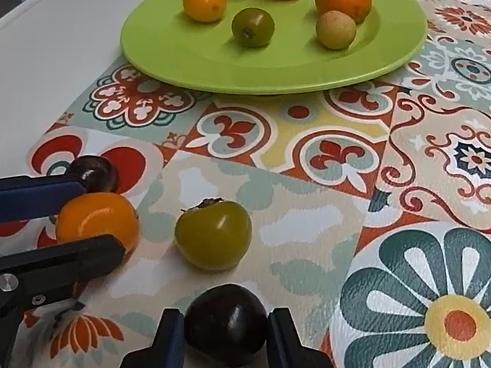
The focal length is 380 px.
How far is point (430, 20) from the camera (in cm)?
24.8
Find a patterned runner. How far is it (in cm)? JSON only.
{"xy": [442, 175], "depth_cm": 16.2}
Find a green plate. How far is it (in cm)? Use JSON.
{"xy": [380, 63], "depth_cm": 18.4}
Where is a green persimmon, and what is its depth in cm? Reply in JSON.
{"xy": [213, 233], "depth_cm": 13.5}
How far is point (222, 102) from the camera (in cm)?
21.2
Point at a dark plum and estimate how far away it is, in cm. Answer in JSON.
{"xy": [226, 325], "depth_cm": 11.3}
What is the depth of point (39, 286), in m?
0.11
